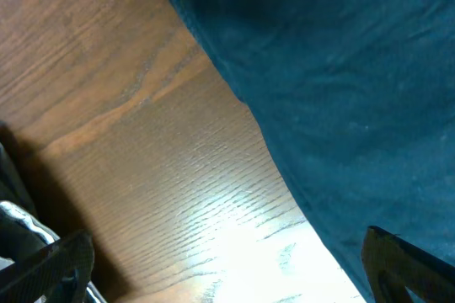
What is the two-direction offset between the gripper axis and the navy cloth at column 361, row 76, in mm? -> Right by 109 mm; up by 35 mm
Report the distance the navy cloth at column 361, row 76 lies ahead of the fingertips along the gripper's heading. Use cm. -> Approximately 15.4 cm
